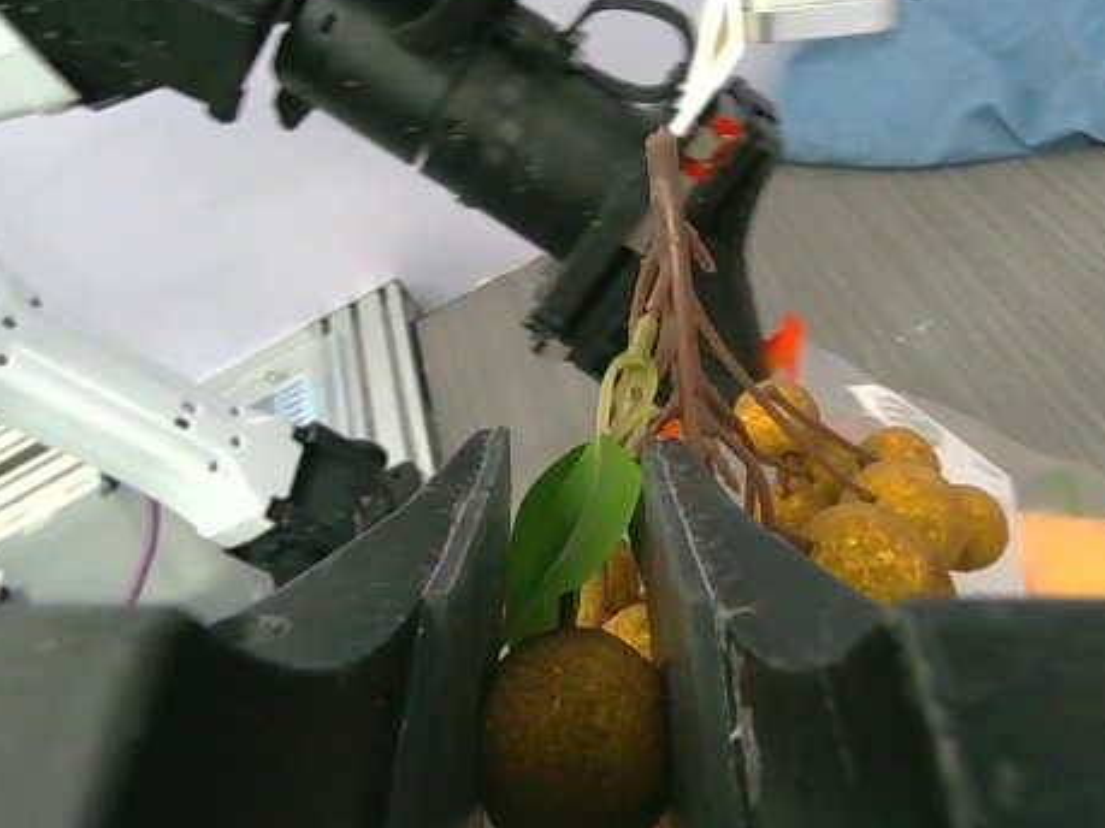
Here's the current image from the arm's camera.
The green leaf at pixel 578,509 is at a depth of 13.2 cm.
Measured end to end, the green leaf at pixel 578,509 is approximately 2.9 cm.
